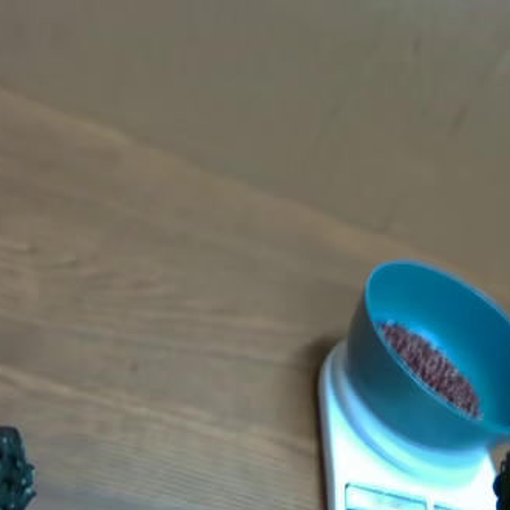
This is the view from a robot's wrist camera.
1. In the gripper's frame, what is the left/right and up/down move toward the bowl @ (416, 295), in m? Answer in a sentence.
Shift 0.128 metres to the right and 0.143 metres down.
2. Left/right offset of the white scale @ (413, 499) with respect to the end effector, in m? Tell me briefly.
0.099 metres to the right.
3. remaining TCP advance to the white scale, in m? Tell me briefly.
0.181 metres along the approach axis.
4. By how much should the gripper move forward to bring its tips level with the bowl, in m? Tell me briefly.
Approximately 0.334 metres.
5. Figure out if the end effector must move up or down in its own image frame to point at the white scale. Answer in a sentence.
It's down.
